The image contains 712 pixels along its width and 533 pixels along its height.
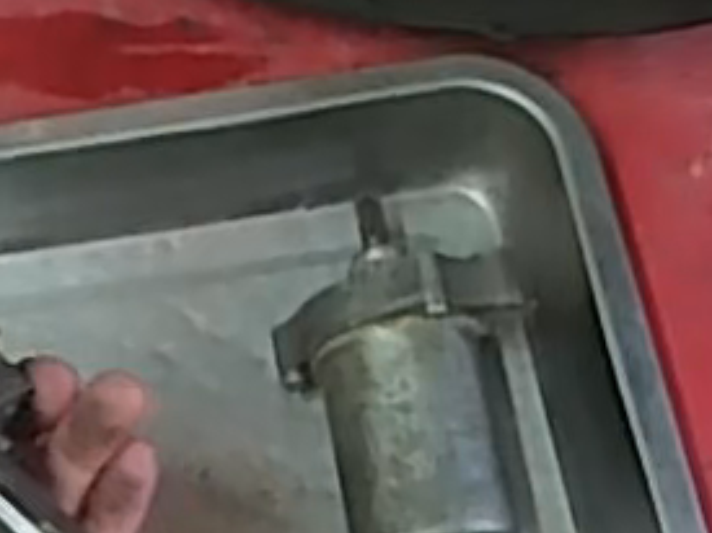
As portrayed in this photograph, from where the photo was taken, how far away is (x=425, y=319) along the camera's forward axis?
0.479m

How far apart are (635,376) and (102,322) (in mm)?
170

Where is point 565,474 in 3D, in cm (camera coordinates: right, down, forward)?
(6.6, 6.6, 51.7)

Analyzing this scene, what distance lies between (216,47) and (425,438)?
0.182 meters

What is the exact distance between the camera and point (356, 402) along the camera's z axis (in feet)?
1.559

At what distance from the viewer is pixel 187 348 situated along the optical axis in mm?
529

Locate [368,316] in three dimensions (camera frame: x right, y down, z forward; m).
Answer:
(0.004, 0.015, 0.477)

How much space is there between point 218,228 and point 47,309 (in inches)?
2.48

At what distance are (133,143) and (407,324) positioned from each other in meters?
0.106

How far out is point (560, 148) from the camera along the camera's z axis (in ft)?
1.690

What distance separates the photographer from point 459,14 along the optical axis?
1.763ft

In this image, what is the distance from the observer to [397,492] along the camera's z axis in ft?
1.516

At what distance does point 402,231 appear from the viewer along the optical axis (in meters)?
0.550

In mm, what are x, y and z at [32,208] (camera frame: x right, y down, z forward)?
(-103, -19, 516)

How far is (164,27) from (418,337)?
169mm

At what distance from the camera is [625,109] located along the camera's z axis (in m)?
0.573

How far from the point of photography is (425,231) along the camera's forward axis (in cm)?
55.1
